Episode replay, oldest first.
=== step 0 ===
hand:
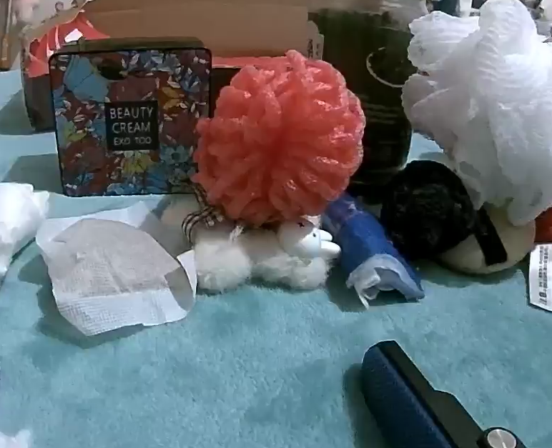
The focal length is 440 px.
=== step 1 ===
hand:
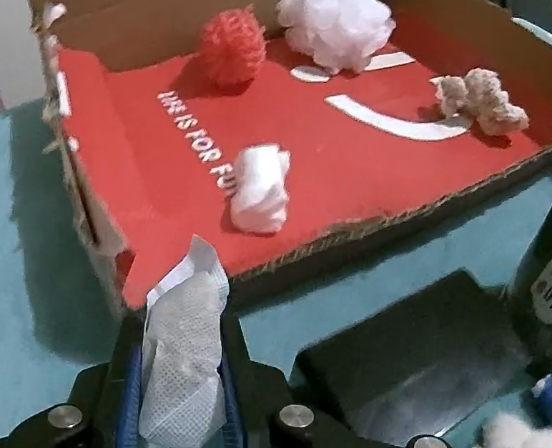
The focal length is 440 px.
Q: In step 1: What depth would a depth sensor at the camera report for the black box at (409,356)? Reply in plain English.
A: Depth: 114 mm.
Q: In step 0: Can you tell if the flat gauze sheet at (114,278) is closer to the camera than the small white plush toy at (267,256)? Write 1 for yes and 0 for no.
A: 1
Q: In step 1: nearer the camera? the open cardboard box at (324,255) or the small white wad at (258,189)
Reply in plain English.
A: The open cardboard box is in front.
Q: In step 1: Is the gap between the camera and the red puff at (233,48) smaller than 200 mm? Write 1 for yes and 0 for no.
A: 0
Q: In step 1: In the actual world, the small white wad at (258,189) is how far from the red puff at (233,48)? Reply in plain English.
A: ~130 mm
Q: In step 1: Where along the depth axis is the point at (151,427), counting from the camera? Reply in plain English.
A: About 88 mm from the camera.
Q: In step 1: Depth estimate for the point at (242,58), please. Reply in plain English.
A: Looks like 296 mm.
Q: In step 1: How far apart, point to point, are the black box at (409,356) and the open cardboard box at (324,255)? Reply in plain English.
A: ~75 mm
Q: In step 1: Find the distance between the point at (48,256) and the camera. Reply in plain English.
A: About 210 mm.
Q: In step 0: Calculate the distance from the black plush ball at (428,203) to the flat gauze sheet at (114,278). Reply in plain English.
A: I get 104 mm.
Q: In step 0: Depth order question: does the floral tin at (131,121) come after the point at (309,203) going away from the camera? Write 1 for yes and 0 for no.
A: 1
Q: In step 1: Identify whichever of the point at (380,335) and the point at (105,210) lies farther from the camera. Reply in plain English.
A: Farther: the point at (105,210)
